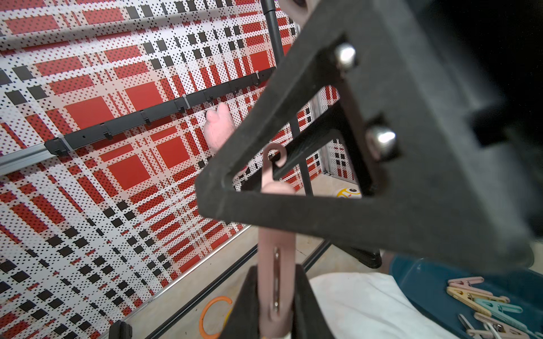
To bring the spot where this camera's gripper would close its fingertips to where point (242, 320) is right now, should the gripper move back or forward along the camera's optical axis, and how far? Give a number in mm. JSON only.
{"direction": "back", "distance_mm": 34}

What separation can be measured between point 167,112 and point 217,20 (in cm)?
28.8

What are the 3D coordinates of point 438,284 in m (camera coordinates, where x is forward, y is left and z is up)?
(0.388, -0.335, -0.223)

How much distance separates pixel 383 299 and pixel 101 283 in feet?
2.260

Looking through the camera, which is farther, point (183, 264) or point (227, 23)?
point (183, 264)

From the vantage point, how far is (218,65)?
1.862ft

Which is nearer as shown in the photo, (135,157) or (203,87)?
(135,157)

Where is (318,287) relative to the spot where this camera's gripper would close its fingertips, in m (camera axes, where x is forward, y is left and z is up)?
(0.215, -0.072, -0.132)

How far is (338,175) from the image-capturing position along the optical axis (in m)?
0.910

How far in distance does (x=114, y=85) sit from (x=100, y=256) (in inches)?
16.40

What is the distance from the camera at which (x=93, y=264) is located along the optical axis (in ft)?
1.643

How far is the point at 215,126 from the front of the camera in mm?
511

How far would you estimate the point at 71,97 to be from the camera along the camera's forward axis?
407 mm

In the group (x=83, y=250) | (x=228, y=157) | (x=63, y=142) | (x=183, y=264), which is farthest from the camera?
(x=183, y=264)

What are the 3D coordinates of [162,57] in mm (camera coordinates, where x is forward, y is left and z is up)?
(484, 286, 264)

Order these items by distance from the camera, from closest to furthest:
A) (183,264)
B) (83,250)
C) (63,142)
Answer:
1. (63,142)
2. (83,250)
3. (183,264)

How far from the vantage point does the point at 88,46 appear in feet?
1.332

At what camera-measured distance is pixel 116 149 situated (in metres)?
0.475

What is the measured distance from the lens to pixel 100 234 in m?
0.496

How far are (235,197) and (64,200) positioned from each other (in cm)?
60.9

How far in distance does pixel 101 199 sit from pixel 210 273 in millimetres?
349

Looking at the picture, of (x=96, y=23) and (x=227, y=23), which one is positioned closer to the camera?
(x=96, y=23)

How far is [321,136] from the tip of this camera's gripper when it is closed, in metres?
0.069

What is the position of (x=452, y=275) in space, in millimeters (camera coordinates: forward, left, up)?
(392, -369, -209)

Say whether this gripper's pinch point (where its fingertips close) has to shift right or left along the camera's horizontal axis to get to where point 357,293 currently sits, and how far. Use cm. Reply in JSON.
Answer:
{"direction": "right", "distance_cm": 12.5}

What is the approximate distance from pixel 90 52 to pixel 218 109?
0.282m

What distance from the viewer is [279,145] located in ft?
0.325
